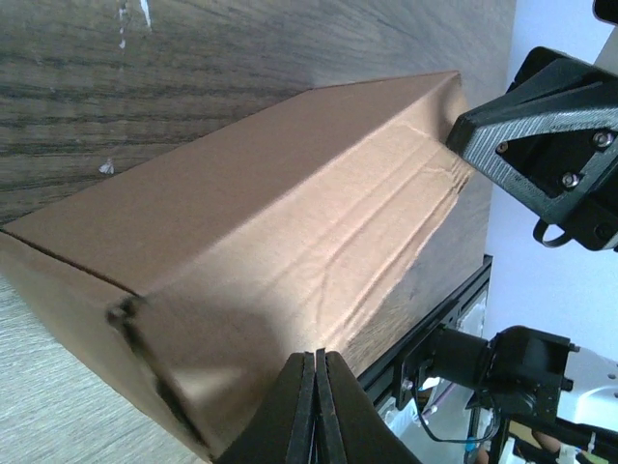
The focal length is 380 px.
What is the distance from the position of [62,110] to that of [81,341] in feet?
0.27

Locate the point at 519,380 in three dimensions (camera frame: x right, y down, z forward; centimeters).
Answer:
(21.4, 15.1, 38.9)

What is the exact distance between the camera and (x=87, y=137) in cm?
13.8

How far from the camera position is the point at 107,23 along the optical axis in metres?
0.14

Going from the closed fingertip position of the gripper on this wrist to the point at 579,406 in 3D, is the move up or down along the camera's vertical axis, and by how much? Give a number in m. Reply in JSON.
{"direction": "down", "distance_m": 0.131}

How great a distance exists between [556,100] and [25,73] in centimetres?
19.8

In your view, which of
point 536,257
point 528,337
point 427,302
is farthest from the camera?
point 536,257

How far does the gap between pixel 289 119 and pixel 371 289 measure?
0.09 meters

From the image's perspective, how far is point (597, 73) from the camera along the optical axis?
0.17 meters

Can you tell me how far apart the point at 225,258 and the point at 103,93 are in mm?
103

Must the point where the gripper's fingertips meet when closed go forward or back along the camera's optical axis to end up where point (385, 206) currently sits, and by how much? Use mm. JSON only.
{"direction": "forward", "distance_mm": 31}

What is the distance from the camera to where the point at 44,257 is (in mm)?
93

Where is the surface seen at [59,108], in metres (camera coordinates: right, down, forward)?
(-0.088, -0.044, 0.130)

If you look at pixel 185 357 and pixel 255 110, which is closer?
pixel 185 357

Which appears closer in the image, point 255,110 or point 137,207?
point 137,207

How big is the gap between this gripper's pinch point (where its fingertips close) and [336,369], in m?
0.02

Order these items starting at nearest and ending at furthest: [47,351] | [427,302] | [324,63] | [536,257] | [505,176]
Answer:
[47,351] → [505,176] → [324,63] → [427,302] → [536,257]

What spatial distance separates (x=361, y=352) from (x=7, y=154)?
0.986 ft

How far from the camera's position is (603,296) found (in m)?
0.63

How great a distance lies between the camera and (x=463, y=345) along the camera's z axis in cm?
45.0

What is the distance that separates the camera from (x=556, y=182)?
180 millimetres

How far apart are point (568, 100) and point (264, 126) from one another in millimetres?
129

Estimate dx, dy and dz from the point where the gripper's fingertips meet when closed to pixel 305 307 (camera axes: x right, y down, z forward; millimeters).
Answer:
(-2, -16, 1)

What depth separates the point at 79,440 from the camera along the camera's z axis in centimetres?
15.4

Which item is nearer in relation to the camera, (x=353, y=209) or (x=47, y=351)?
(x=353, y=209)

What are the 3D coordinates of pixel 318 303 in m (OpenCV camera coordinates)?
(0.001, 0.018, 0.100)

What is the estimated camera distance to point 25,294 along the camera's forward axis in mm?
119
